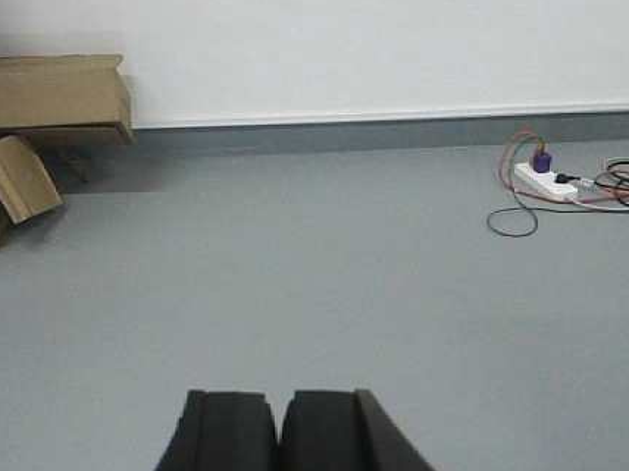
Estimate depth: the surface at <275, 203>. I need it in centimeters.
212.5 centimeters

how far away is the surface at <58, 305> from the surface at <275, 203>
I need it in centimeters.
70.8 centimeters

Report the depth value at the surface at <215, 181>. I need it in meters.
2.247 meters

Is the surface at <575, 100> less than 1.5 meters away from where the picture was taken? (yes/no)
no

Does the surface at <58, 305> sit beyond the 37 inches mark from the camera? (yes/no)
yes

